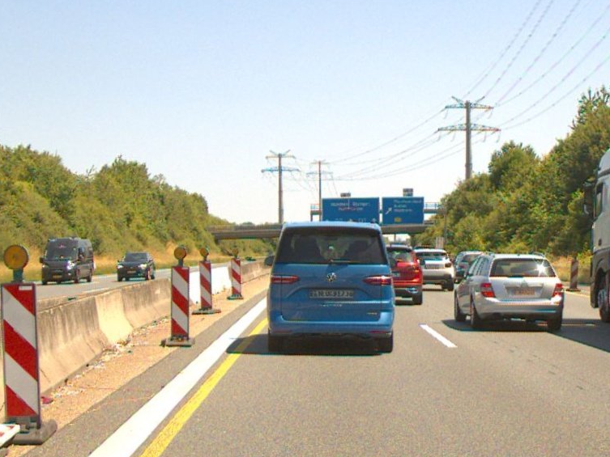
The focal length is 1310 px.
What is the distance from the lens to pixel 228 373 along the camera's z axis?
52.6 feet

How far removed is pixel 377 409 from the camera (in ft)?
41.2

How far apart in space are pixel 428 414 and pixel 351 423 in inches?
45.5

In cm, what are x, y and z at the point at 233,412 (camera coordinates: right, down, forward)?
(-66, 163, 1221)

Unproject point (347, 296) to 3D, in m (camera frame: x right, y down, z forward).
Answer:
(0.60, 0.93, 18.76)

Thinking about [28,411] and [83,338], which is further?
[83,338]

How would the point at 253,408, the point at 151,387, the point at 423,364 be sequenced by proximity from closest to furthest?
the point at 253,408, the point at 151,387, the point at 423,364

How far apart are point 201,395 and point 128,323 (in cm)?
991

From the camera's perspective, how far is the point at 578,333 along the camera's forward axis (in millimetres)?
23814

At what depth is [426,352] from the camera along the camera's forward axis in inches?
764

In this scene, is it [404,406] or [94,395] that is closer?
[404,406]

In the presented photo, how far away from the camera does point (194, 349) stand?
19.9 m

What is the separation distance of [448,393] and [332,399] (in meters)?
1.42

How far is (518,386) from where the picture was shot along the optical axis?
1465 centimetres

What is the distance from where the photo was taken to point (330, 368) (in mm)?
16718

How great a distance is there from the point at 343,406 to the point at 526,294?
1248 cm

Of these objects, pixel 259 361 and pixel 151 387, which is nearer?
pixel 151 387

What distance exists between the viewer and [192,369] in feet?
54.0

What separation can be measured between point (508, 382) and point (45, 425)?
6371 mm

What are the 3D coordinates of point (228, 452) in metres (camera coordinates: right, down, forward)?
(-0.58, 1.60, 9.79)

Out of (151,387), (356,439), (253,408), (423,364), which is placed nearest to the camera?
(356,439)

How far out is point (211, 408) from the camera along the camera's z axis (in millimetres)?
12614

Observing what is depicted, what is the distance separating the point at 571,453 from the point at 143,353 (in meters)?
10.2
